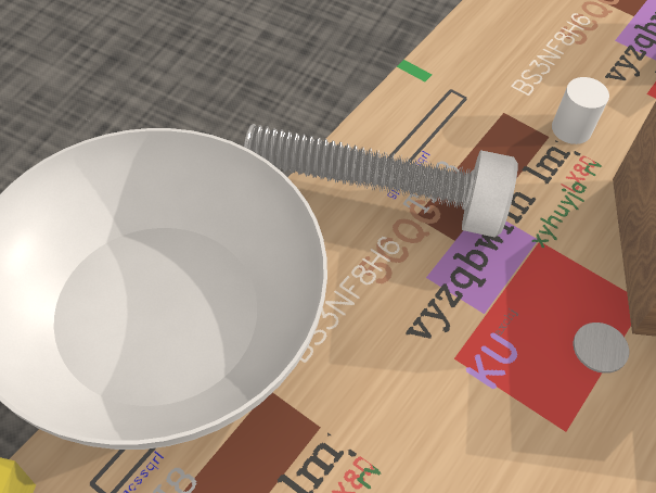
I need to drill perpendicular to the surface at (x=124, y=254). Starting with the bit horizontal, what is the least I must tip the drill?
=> About 90 degrees.
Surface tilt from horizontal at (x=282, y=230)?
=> About 50 degrees.
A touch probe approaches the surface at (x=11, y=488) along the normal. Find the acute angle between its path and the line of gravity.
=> About 90 degrees.
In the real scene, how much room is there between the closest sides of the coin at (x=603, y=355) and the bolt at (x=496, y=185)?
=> About 55mm.
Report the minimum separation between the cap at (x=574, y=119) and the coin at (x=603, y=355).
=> About 105mm.
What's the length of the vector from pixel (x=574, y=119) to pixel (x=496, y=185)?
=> About 79mm.
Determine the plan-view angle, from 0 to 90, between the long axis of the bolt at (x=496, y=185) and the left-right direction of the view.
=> About 13 degrees.
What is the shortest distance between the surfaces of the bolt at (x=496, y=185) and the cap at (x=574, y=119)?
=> About 49mm.
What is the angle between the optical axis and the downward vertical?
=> About 33 degrees.
